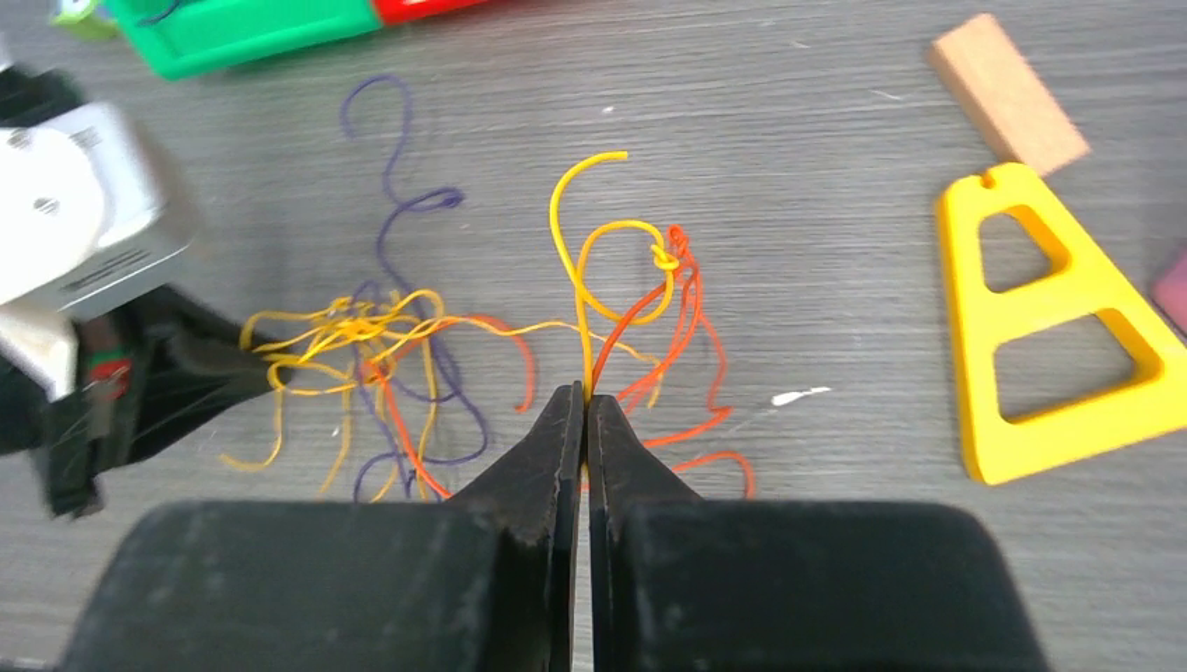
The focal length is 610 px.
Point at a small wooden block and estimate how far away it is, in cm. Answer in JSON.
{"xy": [1023, 125], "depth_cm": 25.8}
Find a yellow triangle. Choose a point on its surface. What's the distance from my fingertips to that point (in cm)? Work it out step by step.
Where the fingertips would meet: at (584, 406), depth ~ 14.9 cm
Yellow triangle: at (1019, 447), depth ~ 24.6 cm
Forward = object depth - fingertip depth = 24.6 - 14.9 = 9.7 cm
Right of the fingertips ~ 17.6 cm
Down from the fingertips ~ 2.8 cm
Distance = sqrt(forward**2 + right**2 + down**2) = sqrt(9.7**2 + 17.6**2 + 2.8**2) = 20.3 cm
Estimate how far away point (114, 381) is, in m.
0.188
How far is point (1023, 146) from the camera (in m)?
0.257
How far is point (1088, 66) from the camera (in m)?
0.268
